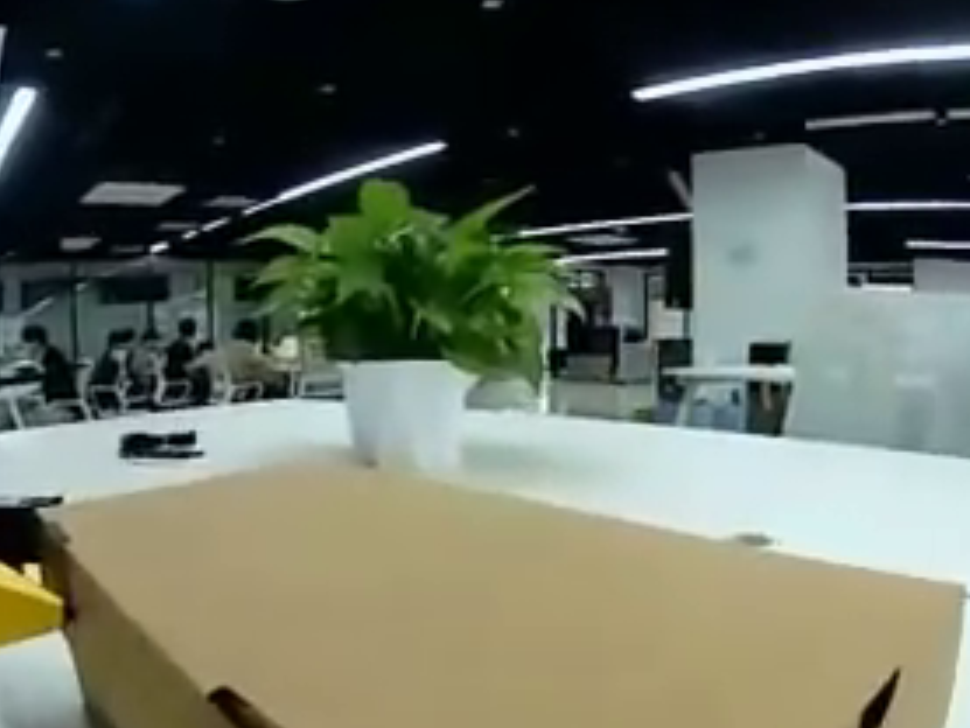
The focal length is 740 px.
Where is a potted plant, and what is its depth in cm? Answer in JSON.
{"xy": [414, 313], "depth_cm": 77.6}
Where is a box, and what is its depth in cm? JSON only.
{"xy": [530, 715], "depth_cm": 10.9}
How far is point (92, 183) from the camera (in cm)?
489.2
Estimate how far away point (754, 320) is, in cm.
503.8
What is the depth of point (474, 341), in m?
0.806
